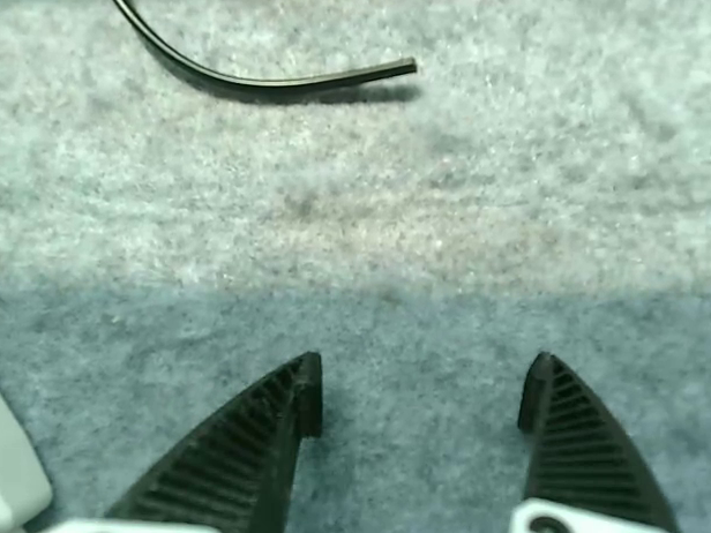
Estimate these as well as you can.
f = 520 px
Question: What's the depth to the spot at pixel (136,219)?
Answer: Depth: 145 millimetres.

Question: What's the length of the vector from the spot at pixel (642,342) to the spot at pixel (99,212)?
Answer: approx 145 millimetres

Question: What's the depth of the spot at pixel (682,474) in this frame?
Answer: The spot at pixel (682,474) sits about 119 millimetres away.

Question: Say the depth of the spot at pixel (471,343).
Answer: Its depth is about 129 millimetres.

